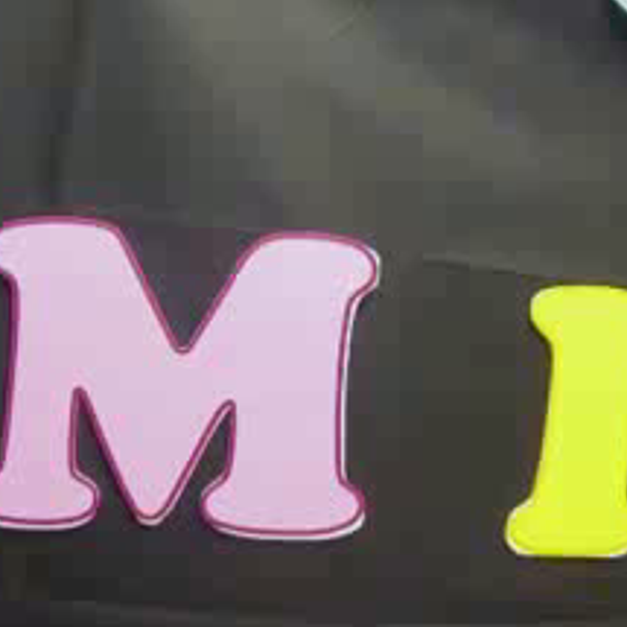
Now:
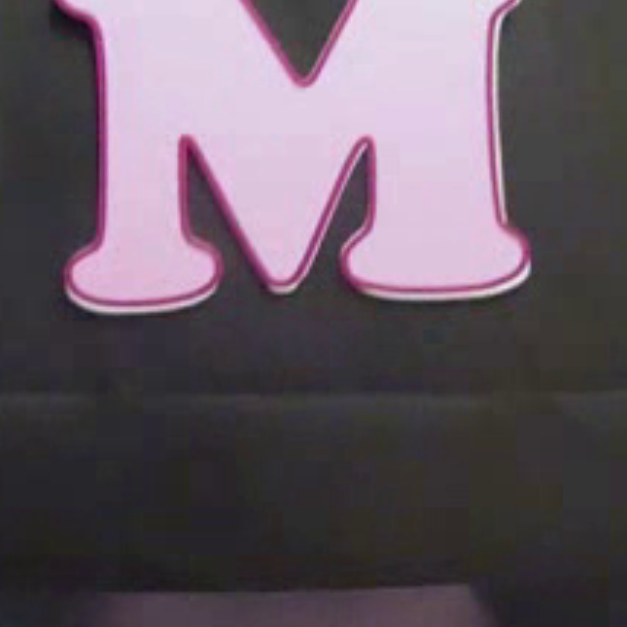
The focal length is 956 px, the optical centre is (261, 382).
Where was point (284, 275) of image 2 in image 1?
[151, 510]
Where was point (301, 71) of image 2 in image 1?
[181, 339]
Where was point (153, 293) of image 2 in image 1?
[41, 514]
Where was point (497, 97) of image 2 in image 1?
[347, 371]
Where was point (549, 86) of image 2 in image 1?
[398, 358]
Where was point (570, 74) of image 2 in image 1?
[418, 348]
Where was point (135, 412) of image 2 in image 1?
[20, 608]
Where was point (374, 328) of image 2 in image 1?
[226, 557]
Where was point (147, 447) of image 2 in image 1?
out of view
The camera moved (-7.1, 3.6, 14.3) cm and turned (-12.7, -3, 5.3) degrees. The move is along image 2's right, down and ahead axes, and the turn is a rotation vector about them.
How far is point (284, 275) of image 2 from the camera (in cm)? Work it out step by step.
In image 1: (151, 510)
Lens distortion: too large to triangulate
Depth ≈ 71.3 cm
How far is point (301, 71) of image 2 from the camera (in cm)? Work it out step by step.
In image 1: (181, 339)
Lens distortion: too large to triangulate
Depth ≈ 69.0 cm
